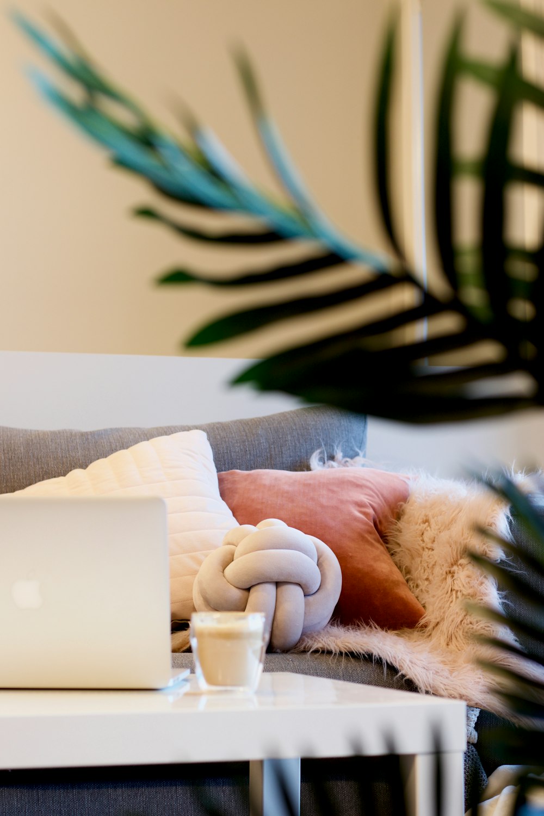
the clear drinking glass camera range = 1.79 m.
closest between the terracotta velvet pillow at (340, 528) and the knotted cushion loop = The knotted cushion loop.
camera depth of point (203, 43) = 3.72 m.
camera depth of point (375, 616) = 2.66 m.
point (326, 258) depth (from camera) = 1.08 m.
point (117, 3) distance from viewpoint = 3.62 m.
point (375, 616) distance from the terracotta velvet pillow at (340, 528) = 0.20 m.
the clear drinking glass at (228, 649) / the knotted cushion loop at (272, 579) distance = 0.62 m.
